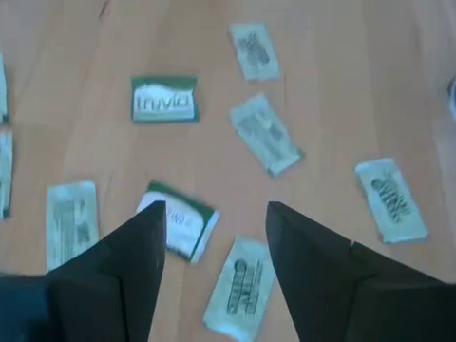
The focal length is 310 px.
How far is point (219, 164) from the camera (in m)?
0.226
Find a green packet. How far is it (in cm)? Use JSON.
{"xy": [164, 100], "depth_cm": 23.8}
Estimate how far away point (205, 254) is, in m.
0.203
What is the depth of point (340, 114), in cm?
24.9
